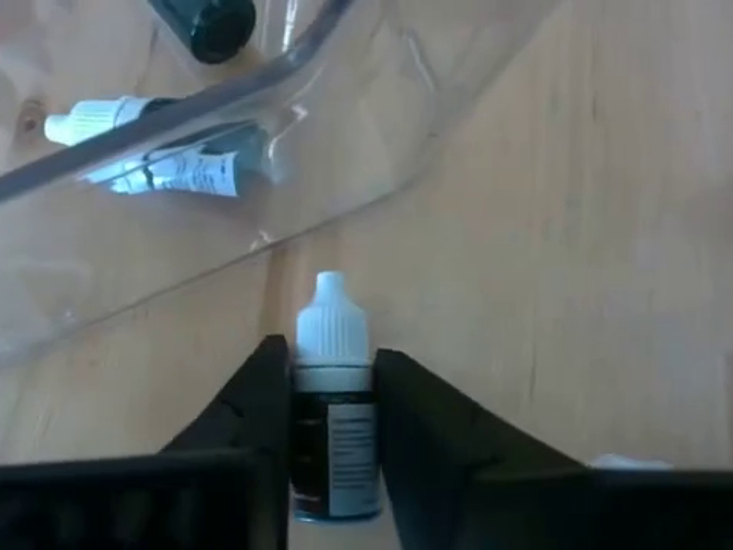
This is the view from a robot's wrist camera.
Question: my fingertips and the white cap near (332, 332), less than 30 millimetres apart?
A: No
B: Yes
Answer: B

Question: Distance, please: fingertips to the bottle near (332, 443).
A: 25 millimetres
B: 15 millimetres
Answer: A

